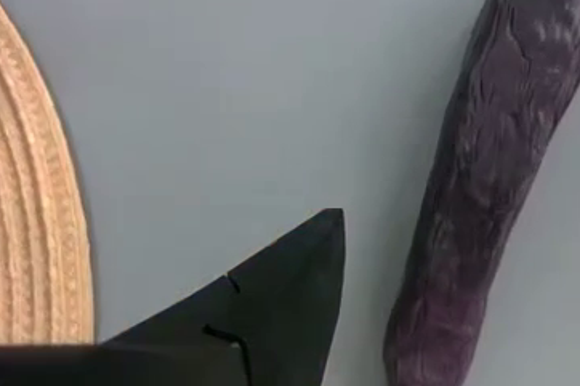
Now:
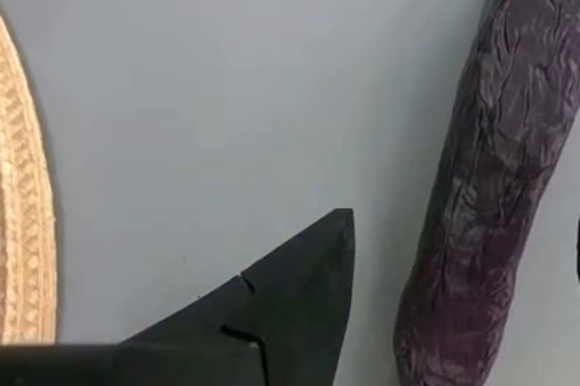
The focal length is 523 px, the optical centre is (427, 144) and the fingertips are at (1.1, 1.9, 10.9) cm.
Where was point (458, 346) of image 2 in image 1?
[437, 358]
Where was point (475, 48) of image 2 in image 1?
[456, 92]
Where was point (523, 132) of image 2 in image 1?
[495, 174]
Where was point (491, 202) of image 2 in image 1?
[466, 235]
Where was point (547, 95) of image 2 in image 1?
[517, 141]
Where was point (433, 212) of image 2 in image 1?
[418, 241]
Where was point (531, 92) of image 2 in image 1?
[503, 138]
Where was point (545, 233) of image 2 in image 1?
[512, 264]
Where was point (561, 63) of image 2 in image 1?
[530, 112]
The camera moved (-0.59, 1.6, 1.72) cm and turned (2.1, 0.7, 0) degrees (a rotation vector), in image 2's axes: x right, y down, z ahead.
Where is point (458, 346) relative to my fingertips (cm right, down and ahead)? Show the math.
In image 1: (437, 358)
Lens distortion: small
Without the rotation = (437, 358) rotated by (-2.1, -0.7, 0) degrees = (431, 381)
Shift in y = 381 - 346 = 35 px
Pixels from centre = 381 - 144 = 237 px
Depth = (focal length · move down - pixels from centre · move ahead) / shift = (523 · 1.6 - 237 · 1.72) / 35 = (836.8 - 407.64) / 35 = 429.16 / 35 = 12.3 cm
Right of the camera = (x - centre x) · depth / focal length = (458 - 427) · 12.3 / 523 = 0.7 cm
Down from the camera = (y - centre y) · depth / focal length = (346 - 144) · 12.3 / 523 = 4.8 cm
From the fingertips = (right, down, depth) - fingertips = (0.7, 4.8, 12.3) - (1.1, 1.9, 10.9) = (-0.4, 2.9, 1.4) cm
Between the fingers? no
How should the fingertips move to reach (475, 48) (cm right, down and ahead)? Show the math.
In image 1: (456, 92)
Lens distortion: small
Without the rotation = (456, 92) rotated by (-2.1, -0.7, 0) degrees = (450, 111)
Shift in y = 111 - 48 = 63 px
Pixels from centre = 111 - 144 = -33 px
Depth = (focal length · move down - pixels from centre · move ahead) / shift = (523 · 1.6 - (-33) · 1.72) / 63 = (836.8 - (-56.76)) / 63 = 893.56 / 63 = 14.2 cm
Right of the camera = (x - centre x) · depth / focal length = (475 - 427) · 14.2 / 523 = 1.3 cm
Down from the camera = (y - centre y) · depth / focal length = (48 - 144) · 14.2 / 523 = -2.6 cm
From the fingertips = (right, down, depth) - fingertips = (1.3, -2.6, 14.2) - (1.1, 1.9, 10.9) = (0.2, -4.5, 3.3) cm
Between the fingers? no
